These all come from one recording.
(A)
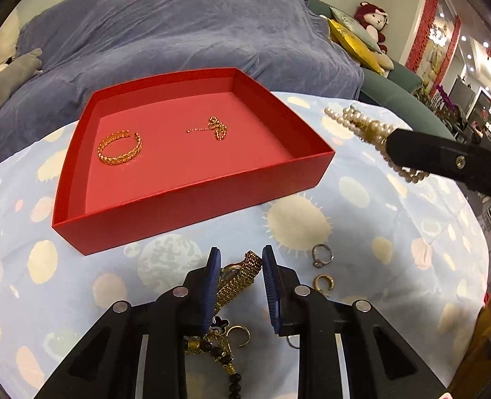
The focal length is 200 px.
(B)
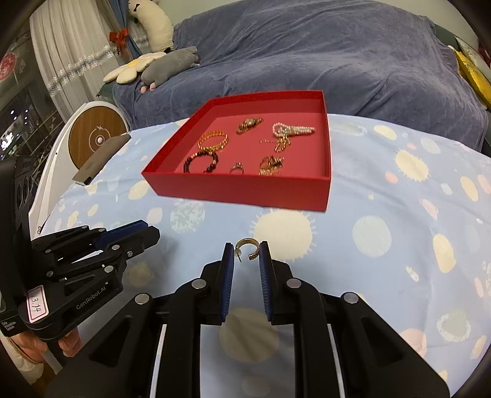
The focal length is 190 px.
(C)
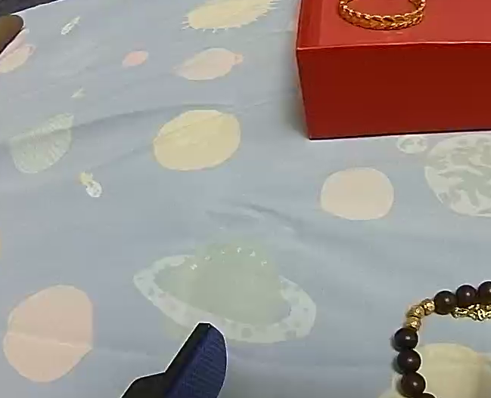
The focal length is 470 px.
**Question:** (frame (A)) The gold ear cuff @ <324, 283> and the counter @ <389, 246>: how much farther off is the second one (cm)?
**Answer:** approx. 3.2 centimeters

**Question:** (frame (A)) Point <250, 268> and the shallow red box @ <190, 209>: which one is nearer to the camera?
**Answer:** point <250, 268>

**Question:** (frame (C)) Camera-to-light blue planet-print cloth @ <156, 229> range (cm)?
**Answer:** approx. 20.2 centimeters

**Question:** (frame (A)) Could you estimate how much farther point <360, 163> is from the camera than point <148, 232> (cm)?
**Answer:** approx. 11.7 centimeters

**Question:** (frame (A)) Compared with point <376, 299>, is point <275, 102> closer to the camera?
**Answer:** nope

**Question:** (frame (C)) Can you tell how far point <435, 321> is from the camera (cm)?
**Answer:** approx. 14.6 centimeters

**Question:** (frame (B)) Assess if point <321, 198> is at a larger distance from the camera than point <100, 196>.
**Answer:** nope

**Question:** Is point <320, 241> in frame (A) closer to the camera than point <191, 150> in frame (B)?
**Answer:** yep

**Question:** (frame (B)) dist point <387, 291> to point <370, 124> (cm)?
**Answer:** approx. 29.2 centimeters

